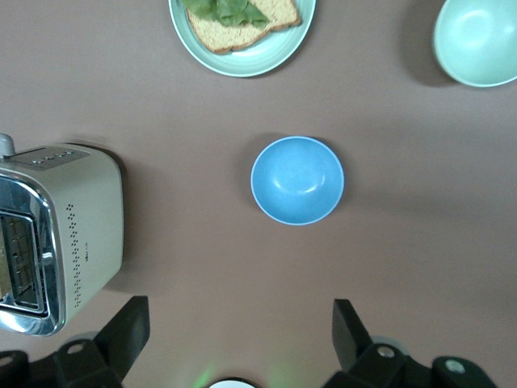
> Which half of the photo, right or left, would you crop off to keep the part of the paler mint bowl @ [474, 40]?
left
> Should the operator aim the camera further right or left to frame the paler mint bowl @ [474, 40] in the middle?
right
